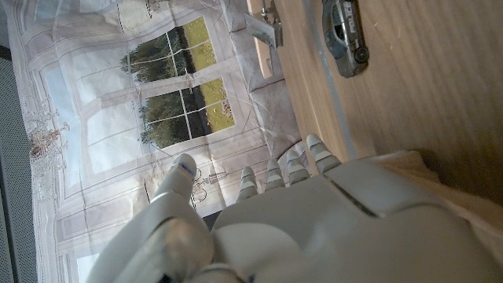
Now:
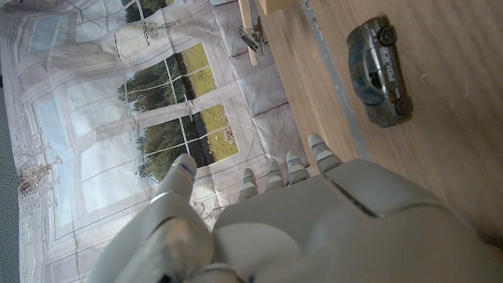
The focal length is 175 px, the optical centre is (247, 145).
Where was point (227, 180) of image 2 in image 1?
[223, 150]
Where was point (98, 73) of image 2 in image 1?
[102, 44]
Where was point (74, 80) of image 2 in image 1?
[79, 50]
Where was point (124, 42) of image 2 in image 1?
[127, 14]
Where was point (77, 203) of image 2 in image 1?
[84, 166]
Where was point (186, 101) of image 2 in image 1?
[186, 74]
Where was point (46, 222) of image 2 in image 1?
[56, 182]
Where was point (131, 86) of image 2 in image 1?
[134, 57]
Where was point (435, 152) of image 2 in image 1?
[383, 93]
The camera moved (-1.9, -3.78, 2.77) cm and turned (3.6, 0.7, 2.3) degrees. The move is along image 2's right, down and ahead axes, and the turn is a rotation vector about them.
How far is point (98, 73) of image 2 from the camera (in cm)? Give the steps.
Match in image 1: (102, 44)
Lens distortion: small, but non-square pixels can throw off triangulation
Depth by eye ≈ 53.5 cm
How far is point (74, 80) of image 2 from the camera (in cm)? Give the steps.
Match in image 1: (79, 50)
Lens distortion: small, but non-square pixels can throw off triangulation
Depth by eye ≈ 52.0 cm
